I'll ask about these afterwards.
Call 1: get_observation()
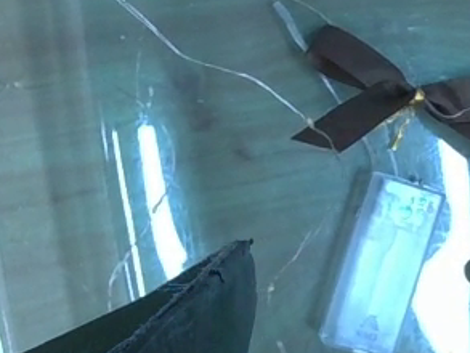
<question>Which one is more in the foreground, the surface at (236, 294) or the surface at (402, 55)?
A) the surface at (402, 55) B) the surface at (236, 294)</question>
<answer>B</answer>
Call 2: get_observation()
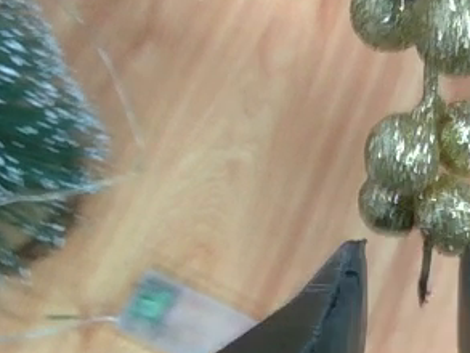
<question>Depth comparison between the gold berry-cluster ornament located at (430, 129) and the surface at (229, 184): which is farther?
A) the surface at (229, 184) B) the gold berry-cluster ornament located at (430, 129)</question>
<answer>A</answer>
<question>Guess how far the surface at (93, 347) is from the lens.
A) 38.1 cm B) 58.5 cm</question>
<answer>A</answer>
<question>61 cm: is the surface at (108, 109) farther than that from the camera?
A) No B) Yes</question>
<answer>A</answer>
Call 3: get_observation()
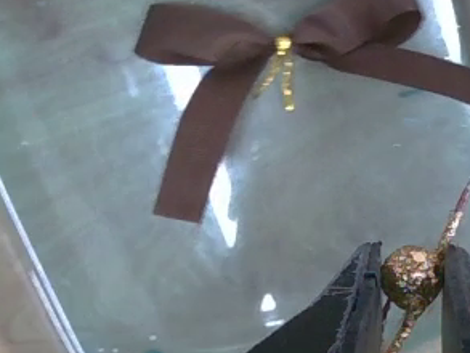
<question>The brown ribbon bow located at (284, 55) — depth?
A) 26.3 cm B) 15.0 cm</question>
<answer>A</answer>
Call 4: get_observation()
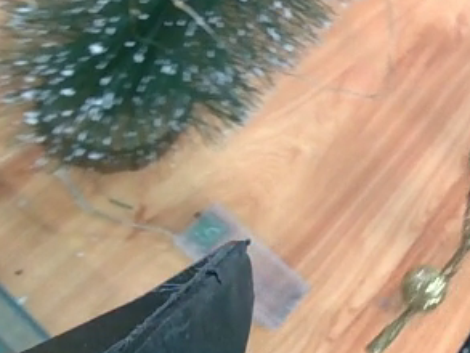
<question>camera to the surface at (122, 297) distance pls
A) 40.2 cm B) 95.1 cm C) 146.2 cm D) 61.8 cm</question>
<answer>A</answer>
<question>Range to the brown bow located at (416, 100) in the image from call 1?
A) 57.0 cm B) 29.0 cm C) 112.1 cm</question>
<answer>B</answer>
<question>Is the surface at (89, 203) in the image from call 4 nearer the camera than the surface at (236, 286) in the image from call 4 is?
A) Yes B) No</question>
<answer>B</answer>
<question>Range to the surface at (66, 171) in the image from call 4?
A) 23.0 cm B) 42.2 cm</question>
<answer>B</answer>
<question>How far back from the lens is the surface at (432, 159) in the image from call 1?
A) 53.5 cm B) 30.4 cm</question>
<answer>B</answer>
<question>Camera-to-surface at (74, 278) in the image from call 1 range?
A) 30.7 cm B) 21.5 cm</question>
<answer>A</answer>
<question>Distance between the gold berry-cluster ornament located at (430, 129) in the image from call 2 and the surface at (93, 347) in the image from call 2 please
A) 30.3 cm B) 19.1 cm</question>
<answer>A</answer>
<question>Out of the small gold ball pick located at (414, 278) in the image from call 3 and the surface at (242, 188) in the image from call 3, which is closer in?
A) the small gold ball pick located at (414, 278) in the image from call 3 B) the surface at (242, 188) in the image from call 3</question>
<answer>A</answer>
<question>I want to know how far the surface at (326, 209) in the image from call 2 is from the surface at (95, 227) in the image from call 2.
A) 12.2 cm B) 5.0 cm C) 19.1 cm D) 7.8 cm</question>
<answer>A</answer>
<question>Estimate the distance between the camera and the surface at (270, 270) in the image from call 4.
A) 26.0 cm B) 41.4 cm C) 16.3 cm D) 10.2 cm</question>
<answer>B</answer>
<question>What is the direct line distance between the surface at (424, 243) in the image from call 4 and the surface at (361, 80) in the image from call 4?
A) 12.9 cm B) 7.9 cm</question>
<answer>A</answer>
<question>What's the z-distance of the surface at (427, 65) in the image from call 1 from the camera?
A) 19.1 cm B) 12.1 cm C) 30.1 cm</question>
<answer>C</answer>
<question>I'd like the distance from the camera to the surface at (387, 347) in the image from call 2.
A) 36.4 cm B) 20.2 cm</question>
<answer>A</answer>
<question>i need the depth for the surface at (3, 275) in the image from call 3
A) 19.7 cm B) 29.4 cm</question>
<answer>B</answer>
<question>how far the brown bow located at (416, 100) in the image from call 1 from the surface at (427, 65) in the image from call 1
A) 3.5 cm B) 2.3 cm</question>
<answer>B</answer>
